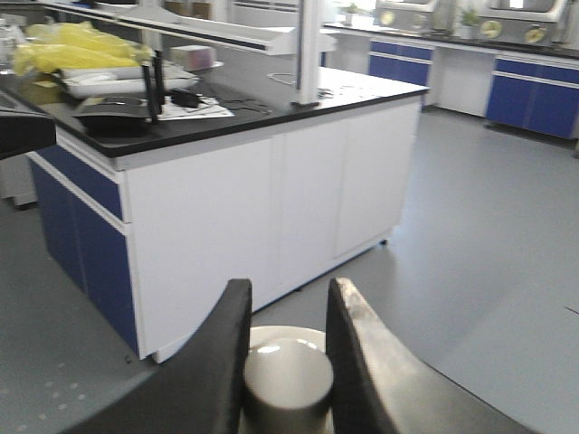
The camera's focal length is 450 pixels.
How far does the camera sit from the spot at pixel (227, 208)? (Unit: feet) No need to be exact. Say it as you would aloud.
five feet
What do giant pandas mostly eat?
Bamboo
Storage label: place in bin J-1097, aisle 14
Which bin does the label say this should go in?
J-1097
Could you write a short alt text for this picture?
A gripper's dark fingers hold a pale rounded object in a room with long workbenches and a grey floor.
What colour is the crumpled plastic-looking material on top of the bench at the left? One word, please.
Yellow
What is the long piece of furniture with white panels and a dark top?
It is a lab-style workbench with cabinets underneath.
